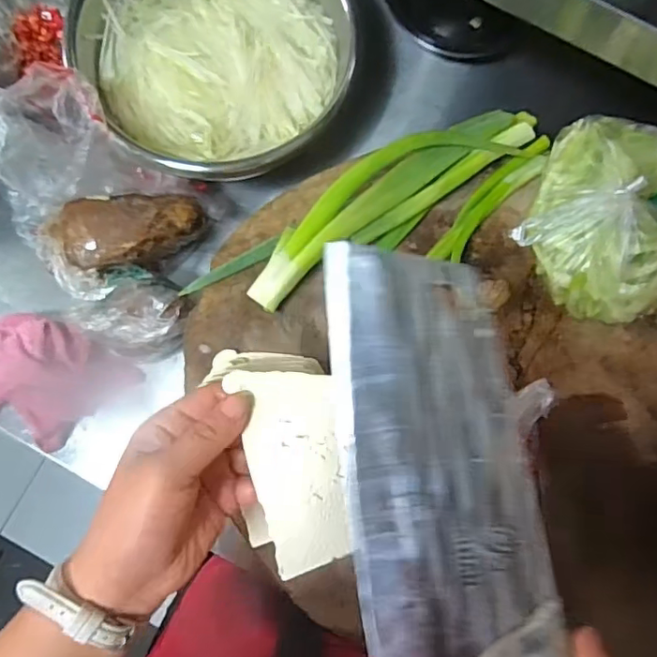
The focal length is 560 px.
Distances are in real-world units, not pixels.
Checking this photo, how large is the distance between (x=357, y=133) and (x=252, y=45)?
0.174 m

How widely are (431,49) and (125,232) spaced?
0.418 m

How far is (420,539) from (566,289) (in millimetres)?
289

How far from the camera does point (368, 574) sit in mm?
236

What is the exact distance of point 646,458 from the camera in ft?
1.498

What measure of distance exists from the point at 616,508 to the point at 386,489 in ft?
1.038

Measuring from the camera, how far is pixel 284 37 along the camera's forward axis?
1.869 feet

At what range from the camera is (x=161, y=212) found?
0.522 metres

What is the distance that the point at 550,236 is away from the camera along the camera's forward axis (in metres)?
0.444

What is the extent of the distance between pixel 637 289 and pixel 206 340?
0.346 m

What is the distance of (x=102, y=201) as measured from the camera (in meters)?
0.525

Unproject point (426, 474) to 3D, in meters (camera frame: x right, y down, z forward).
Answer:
(0.042, 0.062, 0.234)

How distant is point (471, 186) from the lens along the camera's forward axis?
50.1 centimetres

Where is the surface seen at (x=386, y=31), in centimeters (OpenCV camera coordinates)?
(6.5, -33.2, 64.3)

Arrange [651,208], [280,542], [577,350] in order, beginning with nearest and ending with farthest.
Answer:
[280,542] → [651,208] → [577,350]

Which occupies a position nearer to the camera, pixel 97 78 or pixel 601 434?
pixel 601 434

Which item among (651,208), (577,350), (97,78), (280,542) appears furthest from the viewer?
(97,78)

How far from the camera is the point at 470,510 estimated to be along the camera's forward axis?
0.773ft

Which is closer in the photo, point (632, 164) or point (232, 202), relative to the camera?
point (632, 164)

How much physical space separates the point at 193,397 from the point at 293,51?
0.412m

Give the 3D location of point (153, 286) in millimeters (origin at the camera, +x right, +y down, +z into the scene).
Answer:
(-159, -37, 508)

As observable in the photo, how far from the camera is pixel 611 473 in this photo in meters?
0.458

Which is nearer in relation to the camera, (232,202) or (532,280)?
(532,280)
